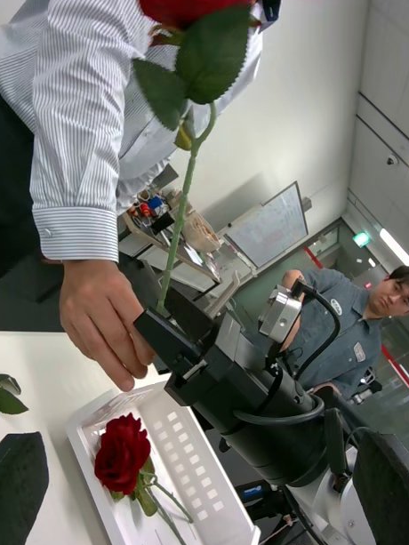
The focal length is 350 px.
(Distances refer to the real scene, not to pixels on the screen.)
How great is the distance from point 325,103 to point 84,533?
11.877 feet

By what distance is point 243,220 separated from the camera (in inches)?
137.91

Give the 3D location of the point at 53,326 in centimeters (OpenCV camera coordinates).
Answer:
(-83.4, 30.1, 192.1)

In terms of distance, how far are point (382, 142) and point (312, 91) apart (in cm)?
109.5

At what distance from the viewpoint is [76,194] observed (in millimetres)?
391

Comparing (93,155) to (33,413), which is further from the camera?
(33,413)

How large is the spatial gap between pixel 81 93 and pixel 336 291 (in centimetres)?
119.1

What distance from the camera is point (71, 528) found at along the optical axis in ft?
1.613

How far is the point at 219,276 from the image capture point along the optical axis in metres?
3.230

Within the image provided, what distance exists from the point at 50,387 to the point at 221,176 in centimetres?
293.7

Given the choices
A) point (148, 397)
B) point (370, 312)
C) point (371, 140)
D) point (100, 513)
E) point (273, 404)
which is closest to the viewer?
point (273, 404)

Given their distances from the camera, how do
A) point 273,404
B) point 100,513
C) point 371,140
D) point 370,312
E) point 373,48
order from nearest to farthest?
1. point 273,404
2. point 100,513
3. point 370,312
4. point 373,48
5. point 371,140

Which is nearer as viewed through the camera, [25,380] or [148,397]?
[25,380]

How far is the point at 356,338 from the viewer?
4.361ft

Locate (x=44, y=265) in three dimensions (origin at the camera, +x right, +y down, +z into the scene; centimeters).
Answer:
(-102.0, -4.5, 220.4)

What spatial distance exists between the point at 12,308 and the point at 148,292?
1812 mm

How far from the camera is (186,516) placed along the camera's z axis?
0.705m

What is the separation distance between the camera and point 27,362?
1.997 ft

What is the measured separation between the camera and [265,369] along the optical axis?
1.056ft

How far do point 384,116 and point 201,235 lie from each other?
2.154 metres

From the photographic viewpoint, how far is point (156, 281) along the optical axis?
3.721 m

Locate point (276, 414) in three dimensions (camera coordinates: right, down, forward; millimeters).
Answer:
(62, 123, 300)
